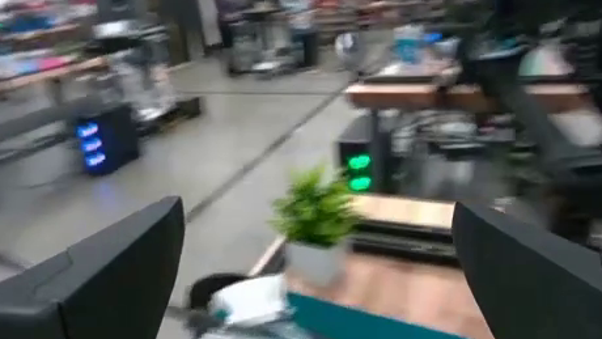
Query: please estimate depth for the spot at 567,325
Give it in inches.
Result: 2.9
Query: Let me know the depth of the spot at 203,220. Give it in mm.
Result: 2591
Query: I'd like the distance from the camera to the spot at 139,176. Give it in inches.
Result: 131.3
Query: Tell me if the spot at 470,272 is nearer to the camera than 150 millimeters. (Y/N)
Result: Y
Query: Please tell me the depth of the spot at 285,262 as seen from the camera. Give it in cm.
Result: 62.9
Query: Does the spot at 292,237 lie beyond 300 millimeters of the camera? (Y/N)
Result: Y
